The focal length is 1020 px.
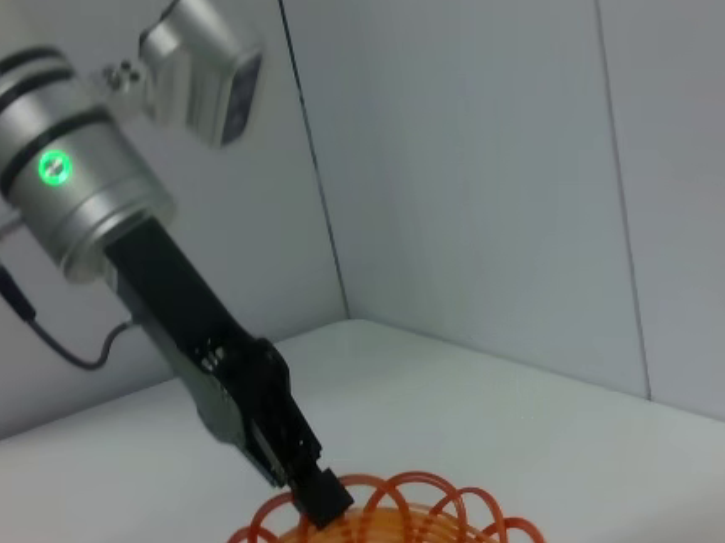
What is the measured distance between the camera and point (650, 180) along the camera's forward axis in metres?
0.621

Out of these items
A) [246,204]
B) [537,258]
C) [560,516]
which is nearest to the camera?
[560,516]

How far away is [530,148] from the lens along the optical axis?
0.711m

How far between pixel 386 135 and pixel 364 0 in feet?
0.372

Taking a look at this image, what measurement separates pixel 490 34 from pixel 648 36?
0.148 m

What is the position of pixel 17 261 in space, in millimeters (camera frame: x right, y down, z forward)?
(-304, -9, 899)

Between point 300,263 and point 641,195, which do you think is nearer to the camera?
point 641,195

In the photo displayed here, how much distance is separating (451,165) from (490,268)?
0.285 ft

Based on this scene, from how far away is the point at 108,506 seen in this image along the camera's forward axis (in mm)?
700

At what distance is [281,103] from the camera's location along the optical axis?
99.7 centimetres

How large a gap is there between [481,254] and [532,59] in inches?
7.08

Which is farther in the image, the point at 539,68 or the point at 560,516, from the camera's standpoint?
the point at 539,68

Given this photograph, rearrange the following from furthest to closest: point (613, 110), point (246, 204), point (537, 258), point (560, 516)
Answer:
point (246, 204)
point (537, 258)
point (613, 110)
point (560, 516)

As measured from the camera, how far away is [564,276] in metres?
0.724

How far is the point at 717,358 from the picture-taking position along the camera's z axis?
62.0 cm

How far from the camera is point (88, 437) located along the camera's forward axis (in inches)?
33.58

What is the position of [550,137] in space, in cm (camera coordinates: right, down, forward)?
(12.6, -9.0, 68.9)

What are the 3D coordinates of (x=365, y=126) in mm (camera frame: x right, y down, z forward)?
(3, -129, 909)

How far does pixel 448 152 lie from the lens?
31.72 inches

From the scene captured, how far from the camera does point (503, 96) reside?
720 millimetres

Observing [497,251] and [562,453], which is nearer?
[562,453]

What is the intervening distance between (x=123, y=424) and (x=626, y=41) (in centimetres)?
51.6

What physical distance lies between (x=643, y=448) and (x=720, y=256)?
12.5cm
